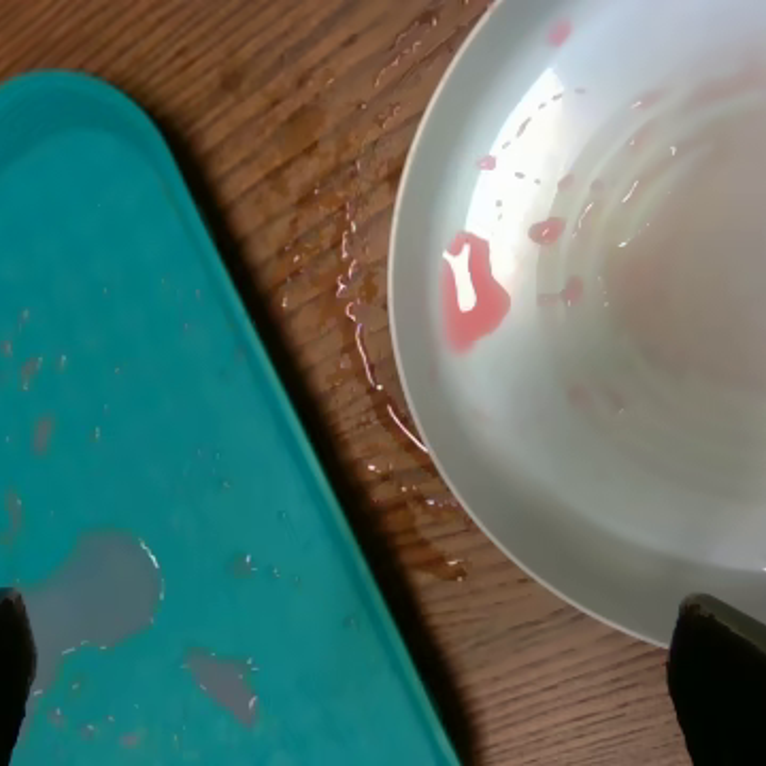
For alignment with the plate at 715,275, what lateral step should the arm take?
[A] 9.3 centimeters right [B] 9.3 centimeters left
A
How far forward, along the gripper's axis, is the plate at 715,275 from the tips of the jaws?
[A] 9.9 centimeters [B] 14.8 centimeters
A
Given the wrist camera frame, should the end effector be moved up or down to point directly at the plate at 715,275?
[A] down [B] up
B
